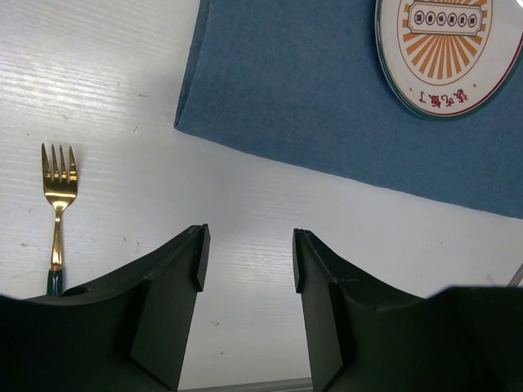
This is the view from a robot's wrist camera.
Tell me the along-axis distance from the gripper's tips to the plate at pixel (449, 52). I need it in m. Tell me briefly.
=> Something like 0.254 m.
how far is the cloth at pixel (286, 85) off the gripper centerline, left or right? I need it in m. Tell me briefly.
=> About 0.027 m right.
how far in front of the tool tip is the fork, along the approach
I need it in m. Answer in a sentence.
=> It's 0.083 m.
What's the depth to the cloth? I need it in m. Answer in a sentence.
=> The camera is 0.286 m from the cloth.
